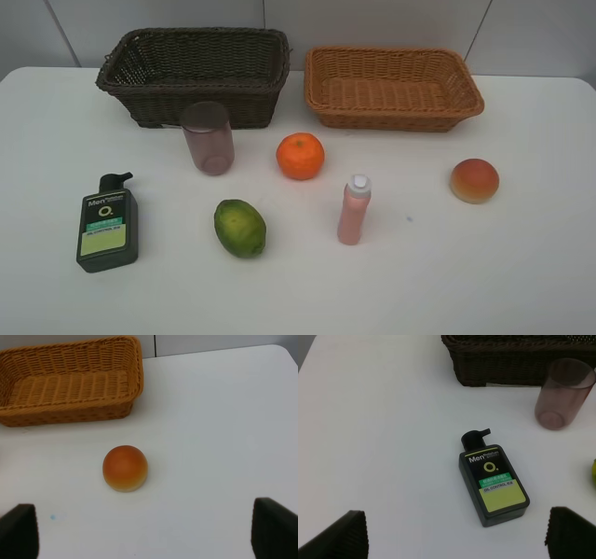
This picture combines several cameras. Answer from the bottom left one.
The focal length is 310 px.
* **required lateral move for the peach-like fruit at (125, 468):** left
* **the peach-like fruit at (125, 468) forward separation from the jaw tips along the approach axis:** 270 mm
